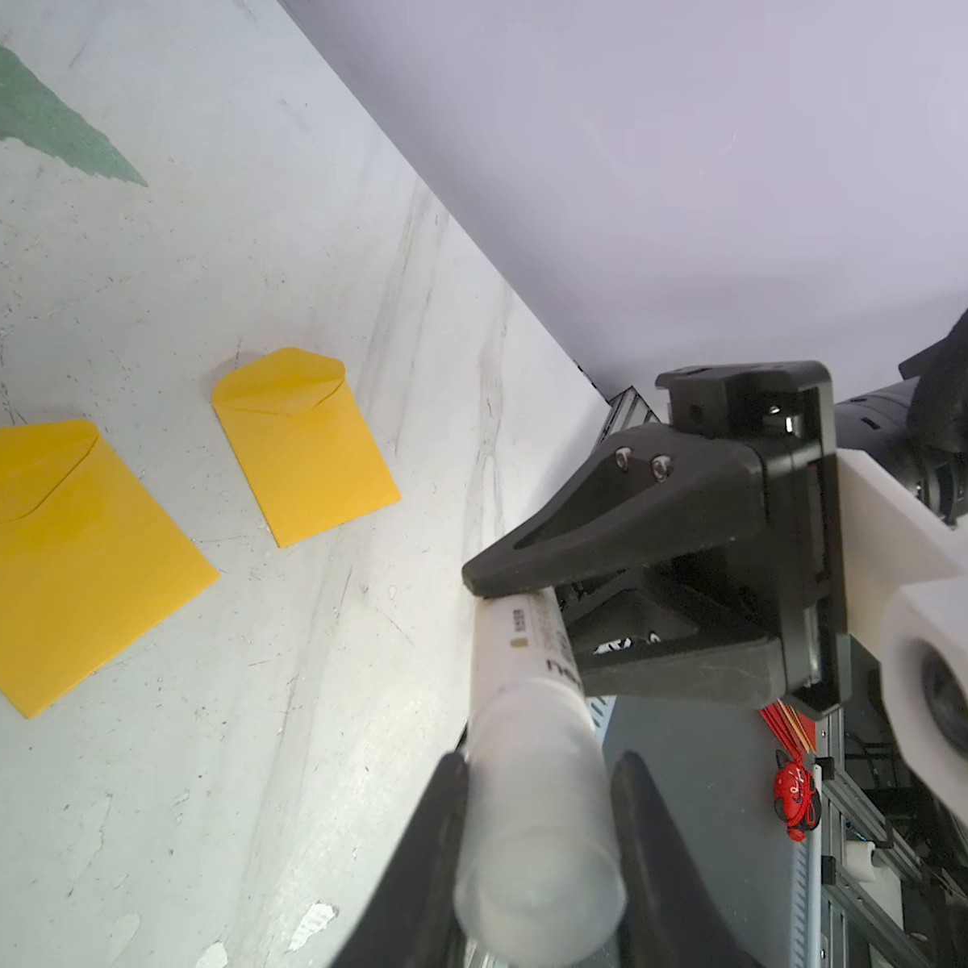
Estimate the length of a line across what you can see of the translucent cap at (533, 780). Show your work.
True size ≈ 2.1 cm
Edge pixels: (469, 790), (606, 770)
Size in pixels = sqrt((606 - 469)^2 + (790 - 770)^2) = 138 px
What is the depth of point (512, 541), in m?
0.16
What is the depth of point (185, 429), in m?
0.38
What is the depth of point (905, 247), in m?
0.57
